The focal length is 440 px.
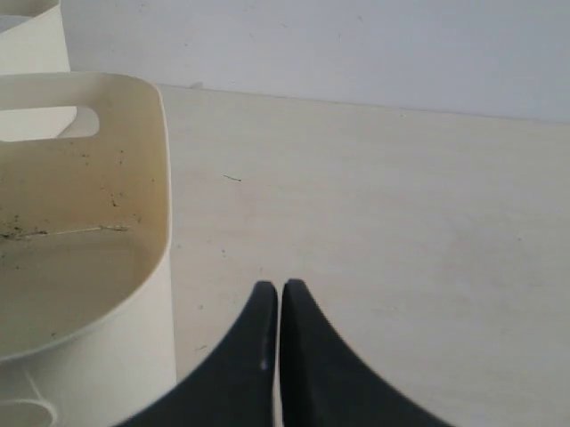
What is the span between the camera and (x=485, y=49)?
1.869 ft

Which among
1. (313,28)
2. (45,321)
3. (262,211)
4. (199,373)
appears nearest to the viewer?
(199,373)

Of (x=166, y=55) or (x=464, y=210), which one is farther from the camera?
(x=166, y=55)

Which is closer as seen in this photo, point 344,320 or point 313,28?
point 344,320

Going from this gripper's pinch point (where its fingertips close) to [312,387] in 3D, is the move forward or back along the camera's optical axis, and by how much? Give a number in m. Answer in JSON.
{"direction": "back", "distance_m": 0.051}

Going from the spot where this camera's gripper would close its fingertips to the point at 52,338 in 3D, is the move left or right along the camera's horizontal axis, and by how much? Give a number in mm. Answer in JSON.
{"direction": "left", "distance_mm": 162}

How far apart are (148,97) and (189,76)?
0.347 metres

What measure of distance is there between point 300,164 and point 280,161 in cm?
2.5

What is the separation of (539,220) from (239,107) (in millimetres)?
411

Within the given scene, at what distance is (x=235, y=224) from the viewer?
1.379 ft

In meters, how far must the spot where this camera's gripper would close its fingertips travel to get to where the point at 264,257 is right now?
0.264

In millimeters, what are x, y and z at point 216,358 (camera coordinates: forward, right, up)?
(79, -12, -29)

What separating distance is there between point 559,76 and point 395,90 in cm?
20.6

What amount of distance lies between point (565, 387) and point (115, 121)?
0.371 metres

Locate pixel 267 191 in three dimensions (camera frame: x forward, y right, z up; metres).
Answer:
(0.468, -0.018, 0.004)

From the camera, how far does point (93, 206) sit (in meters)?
0.395

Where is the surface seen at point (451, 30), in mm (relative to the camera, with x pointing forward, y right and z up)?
(563, 212, 209)

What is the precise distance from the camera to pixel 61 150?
36.1cm

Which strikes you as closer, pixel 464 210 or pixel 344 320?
pixel 344 320

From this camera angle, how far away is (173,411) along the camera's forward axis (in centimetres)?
6.2

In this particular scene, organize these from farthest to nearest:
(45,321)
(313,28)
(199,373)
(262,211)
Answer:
(313,28), (262,211), (45,321), (199,373)

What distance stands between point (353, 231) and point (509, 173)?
22.0 centimetres

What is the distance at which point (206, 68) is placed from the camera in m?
0.642

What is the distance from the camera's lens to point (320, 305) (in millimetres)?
339

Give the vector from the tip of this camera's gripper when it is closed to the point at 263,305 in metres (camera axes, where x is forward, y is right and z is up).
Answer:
(-0.021, -0.004, 0.007)

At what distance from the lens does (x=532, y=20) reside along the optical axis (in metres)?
0.542

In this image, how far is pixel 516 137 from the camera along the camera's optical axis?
58.0 centimetres
